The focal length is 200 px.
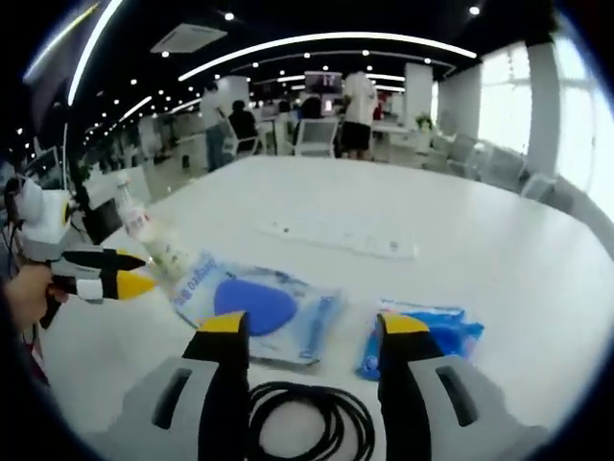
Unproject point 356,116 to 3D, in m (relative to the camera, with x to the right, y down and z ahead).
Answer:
(0.536, -1.305, 2.125)

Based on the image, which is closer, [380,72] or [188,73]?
[188,73]

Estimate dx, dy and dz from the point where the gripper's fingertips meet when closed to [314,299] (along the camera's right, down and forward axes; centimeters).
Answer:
(-0.8, 3.4, 11.3)

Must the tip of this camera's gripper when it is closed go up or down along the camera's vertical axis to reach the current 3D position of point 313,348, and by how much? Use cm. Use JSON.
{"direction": "down", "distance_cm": 6.2}

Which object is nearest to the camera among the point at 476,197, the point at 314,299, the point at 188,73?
the point at 314,299

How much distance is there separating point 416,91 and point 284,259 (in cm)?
566.5

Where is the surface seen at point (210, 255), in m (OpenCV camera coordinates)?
(-0.156, 0.045, 0.287)

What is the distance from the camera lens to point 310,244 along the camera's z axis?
343mm

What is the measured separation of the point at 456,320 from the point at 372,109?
8.359 ft

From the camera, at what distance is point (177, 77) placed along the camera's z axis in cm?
318.1

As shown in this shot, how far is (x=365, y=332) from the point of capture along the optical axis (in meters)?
0.199

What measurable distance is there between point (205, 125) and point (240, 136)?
1.088 metres

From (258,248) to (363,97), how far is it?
236.7 centimetres

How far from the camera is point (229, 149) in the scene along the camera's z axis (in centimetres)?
250.9

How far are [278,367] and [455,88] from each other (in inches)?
226.55

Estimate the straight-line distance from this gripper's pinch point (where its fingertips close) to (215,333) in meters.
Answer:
0.074

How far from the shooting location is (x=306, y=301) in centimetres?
23.9

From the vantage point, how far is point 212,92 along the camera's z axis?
262.7cm

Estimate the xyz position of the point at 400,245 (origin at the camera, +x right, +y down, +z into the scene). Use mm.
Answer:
(155, 32, 330)

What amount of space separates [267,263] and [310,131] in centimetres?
204.3

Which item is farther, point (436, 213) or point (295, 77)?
point (295, 77)

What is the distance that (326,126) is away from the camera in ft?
6.789

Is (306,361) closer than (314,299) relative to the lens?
Yes

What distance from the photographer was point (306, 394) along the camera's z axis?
13.2 centimetres

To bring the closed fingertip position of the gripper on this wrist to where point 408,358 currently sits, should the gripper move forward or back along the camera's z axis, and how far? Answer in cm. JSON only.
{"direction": "back", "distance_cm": 6.5}

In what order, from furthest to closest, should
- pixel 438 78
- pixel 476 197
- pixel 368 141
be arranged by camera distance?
pixel 438 78 → pixel 368 141 → pixel 476 197

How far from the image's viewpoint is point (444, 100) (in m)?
3.688
